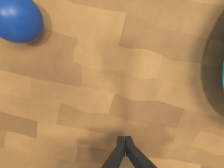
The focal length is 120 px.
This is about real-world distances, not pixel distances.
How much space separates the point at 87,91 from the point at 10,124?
0.375 feet

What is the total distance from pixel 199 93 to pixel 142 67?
0.082 meters

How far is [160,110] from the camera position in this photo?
6.05 inches

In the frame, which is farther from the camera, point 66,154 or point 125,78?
point 66,154

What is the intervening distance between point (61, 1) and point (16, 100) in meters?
0.127

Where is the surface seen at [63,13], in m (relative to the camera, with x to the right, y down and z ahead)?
(-0.050, -0.072, 0.125)

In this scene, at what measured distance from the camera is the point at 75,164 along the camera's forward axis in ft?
0.585

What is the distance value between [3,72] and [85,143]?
134 millimetres

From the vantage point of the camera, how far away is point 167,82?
14.4 centimetres

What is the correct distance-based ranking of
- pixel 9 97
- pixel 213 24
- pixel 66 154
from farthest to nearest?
pixel 66 154
pixel 9 97
pixel 213 24

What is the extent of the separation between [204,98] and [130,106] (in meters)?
0.096

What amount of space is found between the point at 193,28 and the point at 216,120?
0.412 feet

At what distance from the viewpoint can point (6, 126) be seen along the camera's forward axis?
16.0 cm

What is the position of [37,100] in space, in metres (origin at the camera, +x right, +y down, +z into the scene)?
(-0.094, 0.021, 0.150)

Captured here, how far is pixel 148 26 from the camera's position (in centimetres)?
12.7

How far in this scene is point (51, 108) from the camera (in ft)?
0.503

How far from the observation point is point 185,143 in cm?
16.8

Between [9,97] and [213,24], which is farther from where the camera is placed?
[9,97]

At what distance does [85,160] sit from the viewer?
0.577 feet

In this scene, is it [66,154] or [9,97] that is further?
[66,154]

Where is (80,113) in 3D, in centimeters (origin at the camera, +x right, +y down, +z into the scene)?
(-4.1, 3.9, 15.5)

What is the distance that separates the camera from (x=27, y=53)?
135 mm

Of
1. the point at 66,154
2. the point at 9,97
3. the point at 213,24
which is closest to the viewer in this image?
the point at 213,24
